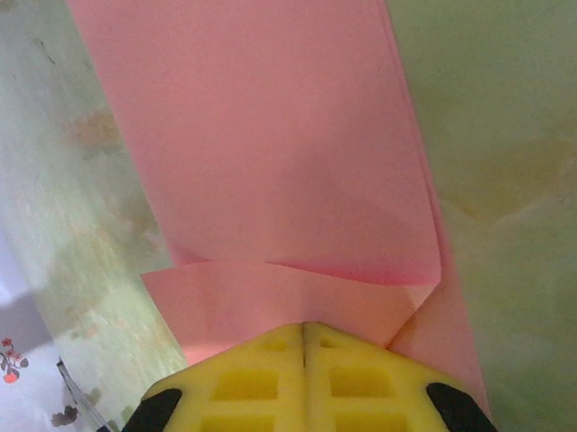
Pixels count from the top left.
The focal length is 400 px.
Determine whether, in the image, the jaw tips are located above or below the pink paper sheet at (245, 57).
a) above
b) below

b

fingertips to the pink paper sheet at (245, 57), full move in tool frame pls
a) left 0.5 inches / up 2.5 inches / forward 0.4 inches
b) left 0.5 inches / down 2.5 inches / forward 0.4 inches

a

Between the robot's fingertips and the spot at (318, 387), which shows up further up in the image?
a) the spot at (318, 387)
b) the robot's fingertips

b

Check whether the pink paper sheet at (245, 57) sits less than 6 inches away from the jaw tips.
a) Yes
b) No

a

